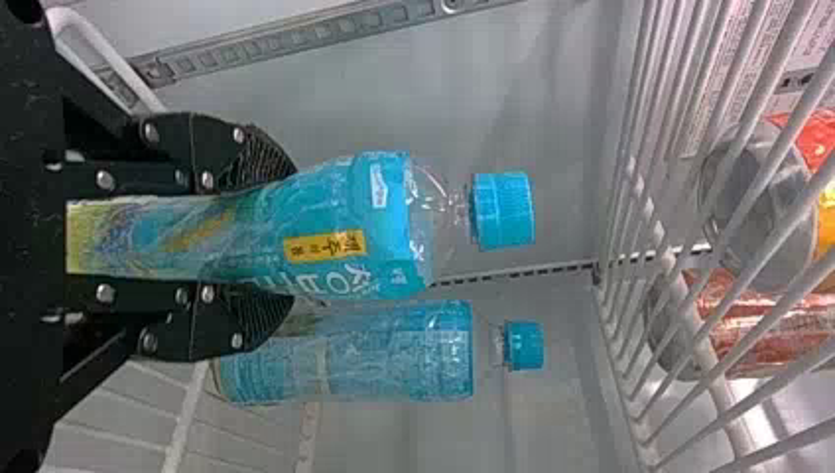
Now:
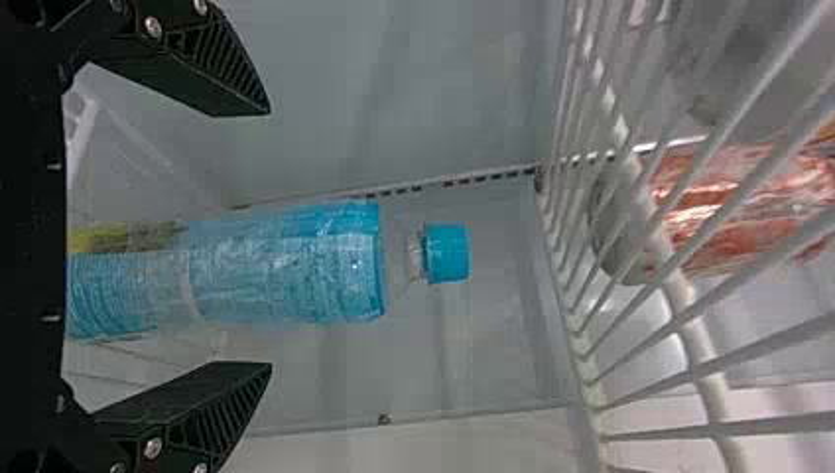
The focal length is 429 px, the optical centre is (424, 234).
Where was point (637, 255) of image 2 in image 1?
[689, 357]
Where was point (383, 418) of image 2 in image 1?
out of view
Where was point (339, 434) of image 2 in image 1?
out of view
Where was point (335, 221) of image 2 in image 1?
[438, 318]
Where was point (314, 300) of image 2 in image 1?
[419, 381]
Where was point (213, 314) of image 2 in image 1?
[339, 389]
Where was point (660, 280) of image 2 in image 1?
[708, 384]
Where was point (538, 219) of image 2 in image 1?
[597, 309]
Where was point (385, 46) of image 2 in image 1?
[472, 174]
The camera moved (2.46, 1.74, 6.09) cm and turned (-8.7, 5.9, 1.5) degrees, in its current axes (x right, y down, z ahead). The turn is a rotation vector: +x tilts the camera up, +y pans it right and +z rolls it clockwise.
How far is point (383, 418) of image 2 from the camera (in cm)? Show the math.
In image 1: out of view, so can't triangulate
Depth ~ 33.9 cm
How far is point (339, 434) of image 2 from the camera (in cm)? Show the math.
In image 1: out of view, so can't triangulate
Depth ~ 31.7 cm
